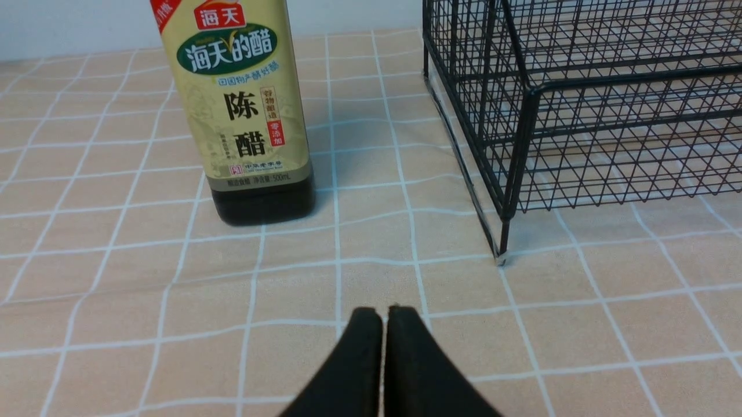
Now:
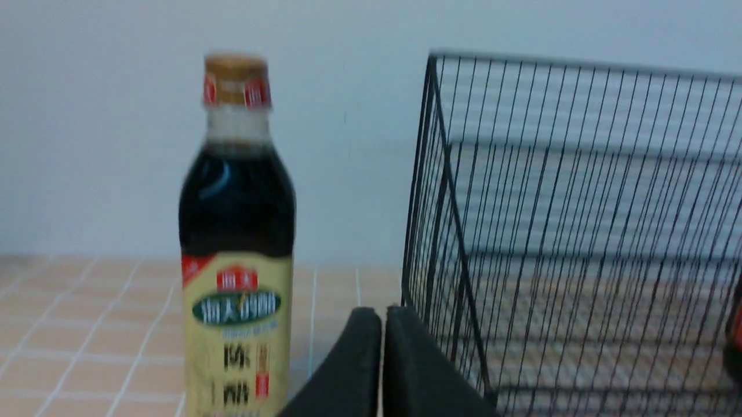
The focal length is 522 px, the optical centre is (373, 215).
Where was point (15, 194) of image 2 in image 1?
out of view
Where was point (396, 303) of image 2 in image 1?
[417, 60]
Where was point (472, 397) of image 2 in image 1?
on the gripper
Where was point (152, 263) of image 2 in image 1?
[147, 51]
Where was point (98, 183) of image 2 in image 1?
out of view
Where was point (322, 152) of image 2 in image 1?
out of view
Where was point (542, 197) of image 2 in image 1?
out of view
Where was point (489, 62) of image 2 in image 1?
out of view
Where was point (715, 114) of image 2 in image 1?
out of view
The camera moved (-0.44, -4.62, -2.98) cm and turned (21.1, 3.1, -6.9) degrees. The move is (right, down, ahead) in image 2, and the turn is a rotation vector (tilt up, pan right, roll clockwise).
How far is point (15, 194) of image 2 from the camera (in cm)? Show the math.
In image 1: out of view, so can't triangulate
Estimated depth ≈ 54.3 cm
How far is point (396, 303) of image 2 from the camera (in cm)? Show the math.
In image 1: (417, 60)
Lens distortion: small
Without the rotation = (417, 60) rotated by (-21.1, -3.1, 6.9) degrees = (393, 261)
Parallax in y = 261 - 303 = -42 px
Pixels from centre = 261 - 215 = 46 px
Depth = (focal length · move down - pixels from centre · move ahead) / parallax = (522 · (-4.62) - 46 · (-2.98)) / (-42) = (-2411.64 - (-137.08)) / (-42) = -2274.56 / (-42) = 54.2 cm
